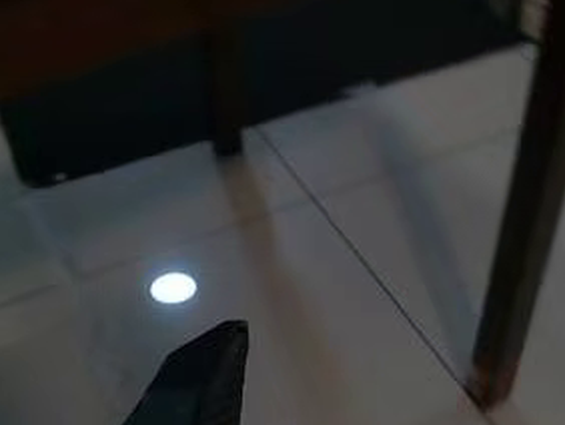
**Question:** Pick the nearer of pixel 337,219 and pixel 373,329.
**Answer:** pixel 373,329

**Question:** What depth would a depth sensor at the camera report for pixel 147,337?
**Answer:** roughly 993 mm

**Question:** Which is closer to the camera if you compare pixel 81,341 and pixel 167,375?
**Answer:** pixel 167,375

**Question:** Distance, pixel 373,329 to pixel 167,375?
**Answer:** roughly 920 mm

**Question:** please estimate depth for pixel 235,259
**Answer:** roughly 1088 mm

**Question:** Tell me the distance from the viewpoint to pixel 401,275.
**Answer:** roughly 1060 mm

